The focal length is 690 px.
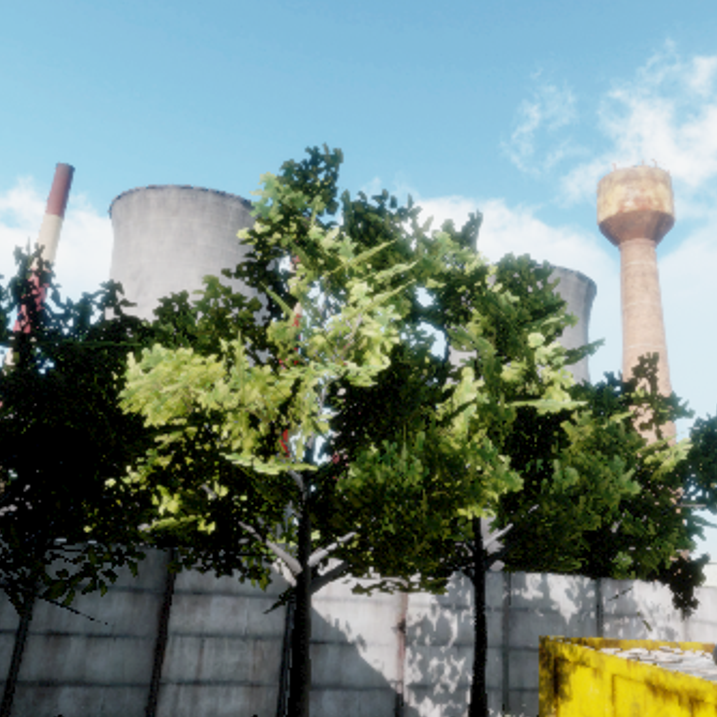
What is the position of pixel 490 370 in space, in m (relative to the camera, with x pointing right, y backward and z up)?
(2.67, -13.95, -0.18)

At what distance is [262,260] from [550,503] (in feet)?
26.7

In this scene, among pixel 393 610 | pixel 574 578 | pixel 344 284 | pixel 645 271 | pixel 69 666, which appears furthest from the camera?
pixel 645 271

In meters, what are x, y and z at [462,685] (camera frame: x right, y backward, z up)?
(2.62, -18.01, -8.10)

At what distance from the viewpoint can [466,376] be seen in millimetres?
13129

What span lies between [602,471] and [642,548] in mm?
5439

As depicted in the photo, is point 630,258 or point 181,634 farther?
point 630,258

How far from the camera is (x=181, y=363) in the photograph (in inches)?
378

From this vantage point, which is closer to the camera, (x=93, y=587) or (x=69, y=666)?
(x=93, y=587)

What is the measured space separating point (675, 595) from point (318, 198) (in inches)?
644

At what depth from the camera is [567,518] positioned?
14.2 metres

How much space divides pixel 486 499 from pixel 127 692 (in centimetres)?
1031

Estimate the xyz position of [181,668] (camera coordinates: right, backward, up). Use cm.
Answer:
(-397, -1607, -687)

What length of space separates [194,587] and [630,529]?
12245mm

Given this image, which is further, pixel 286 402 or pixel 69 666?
pixel 69 666

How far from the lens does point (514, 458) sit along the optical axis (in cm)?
1335

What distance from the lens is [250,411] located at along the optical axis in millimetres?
9318

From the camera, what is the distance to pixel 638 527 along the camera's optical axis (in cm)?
1988

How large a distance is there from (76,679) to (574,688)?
33.8 ft

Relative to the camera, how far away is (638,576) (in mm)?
21362

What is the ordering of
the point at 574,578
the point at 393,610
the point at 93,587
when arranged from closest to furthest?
the point at 93,587 → the point at 393,610 → the point at 574,578

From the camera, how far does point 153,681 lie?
15.8 meters

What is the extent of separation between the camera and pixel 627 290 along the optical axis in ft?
225
